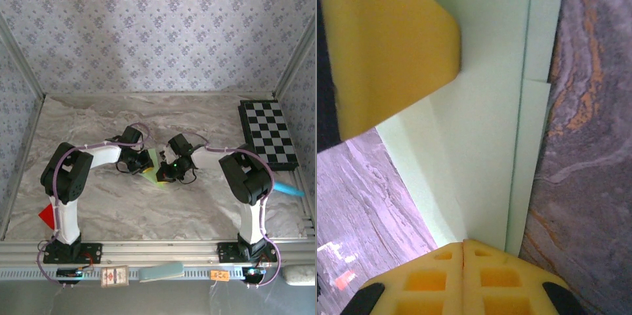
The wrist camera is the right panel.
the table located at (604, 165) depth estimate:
5.6 centimeters.
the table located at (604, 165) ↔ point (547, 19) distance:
3.3 centimeters.
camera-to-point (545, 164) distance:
6.5 centimeters.
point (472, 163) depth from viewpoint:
8.1 centimeters.
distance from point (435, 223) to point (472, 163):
3.7 centimeters.
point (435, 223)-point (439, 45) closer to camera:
Point (439, 45).
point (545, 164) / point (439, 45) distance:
3.9 centimeters.
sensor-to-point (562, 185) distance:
6.4 centimeters.
